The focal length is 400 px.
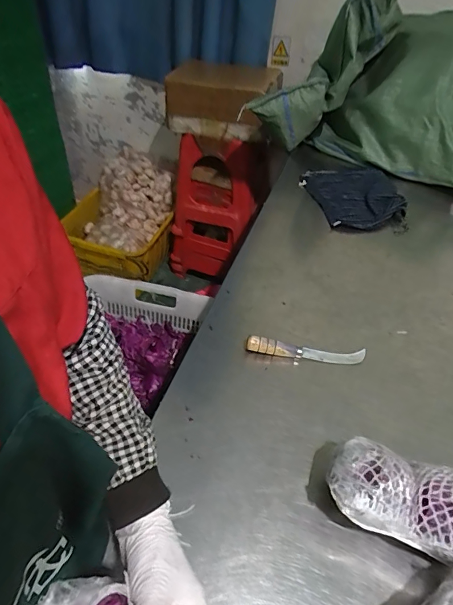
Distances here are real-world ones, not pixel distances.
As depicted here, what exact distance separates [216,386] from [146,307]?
22.17 inches

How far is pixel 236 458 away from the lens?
55.3cm

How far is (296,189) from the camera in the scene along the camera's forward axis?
45.31 inches

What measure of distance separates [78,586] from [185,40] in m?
1.835

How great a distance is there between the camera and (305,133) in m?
1.242

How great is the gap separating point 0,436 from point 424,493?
451 mm

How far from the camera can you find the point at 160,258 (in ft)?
5.934

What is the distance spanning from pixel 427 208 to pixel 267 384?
2.810 ft

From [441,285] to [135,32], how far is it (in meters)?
1.553

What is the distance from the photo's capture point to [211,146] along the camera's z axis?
152.2cm

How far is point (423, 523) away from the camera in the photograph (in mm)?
439

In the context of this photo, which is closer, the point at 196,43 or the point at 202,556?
the point at 202,556

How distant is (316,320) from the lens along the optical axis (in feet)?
2.508

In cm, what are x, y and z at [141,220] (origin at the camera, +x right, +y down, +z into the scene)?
(-38.6, -37.0, 181.9)

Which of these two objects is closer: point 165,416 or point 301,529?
point 301,529

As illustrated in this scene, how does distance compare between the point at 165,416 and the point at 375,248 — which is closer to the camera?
the point at 165,416

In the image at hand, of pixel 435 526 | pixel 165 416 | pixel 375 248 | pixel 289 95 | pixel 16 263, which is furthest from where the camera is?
pixel 289 95

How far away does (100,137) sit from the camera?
6.655ft

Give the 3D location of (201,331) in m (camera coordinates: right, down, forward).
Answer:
(-0.046, 0.053, 0.723)

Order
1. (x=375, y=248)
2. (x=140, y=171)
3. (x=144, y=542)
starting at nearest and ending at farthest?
1. (x=144, y=542)
2. (x=375, y=248)
3. (x=140, y=171)

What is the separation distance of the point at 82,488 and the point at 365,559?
37.1 centimetres

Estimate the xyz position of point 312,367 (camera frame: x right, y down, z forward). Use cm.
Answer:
(14.6, 11.1, 68.5)

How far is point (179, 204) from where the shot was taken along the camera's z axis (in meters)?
1.740
